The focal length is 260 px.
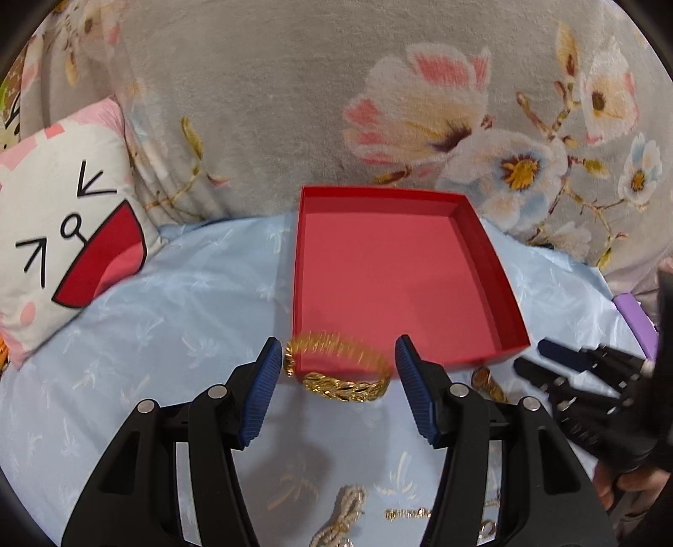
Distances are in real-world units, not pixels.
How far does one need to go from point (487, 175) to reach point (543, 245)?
218 millimetres

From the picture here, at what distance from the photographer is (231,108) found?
0.266m

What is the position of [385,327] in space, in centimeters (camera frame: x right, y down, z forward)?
(5.2, 5.8, 26.9)

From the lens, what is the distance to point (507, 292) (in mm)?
251

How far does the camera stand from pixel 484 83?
8.11 inches

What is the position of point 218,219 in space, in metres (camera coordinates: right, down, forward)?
(-0.202, -0.091, 0.402)

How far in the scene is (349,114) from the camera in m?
0.272

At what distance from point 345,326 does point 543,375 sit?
0.643 feet

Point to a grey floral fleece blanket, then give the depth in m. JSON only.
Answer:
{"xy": [421, 110], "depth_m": 0.253}

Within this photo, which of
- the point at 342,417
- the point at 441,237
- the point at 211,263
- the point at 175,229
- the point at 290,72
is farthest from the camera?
the point at 175,229

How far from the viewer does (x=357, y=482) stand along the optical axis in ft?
0.519

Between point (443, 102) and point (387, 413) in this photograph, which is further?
point (443, 102)

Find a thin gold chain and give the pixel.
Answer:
(408, 513)

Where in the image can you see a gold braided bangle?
[337,370]

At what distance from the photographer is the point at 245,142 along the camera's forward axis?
0.305m

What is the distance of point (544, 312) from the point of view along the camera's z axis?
0.920ft

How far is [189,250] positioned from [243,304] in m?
0.138

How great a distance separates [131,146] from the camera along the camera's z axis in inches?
12.47

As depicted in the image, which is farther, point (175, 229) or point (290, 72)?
point (175, 229)

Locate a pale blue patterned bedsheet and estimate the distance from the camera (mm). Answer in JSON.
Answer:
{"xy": [168, 337], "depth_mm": 247}

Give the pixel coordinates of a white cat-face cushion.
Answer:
(67,227)

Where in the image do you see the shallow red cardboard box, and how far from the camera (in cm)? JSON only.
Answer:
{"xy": [400, 269], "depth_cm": 31.6}

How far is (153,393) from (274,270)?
0.688 feet
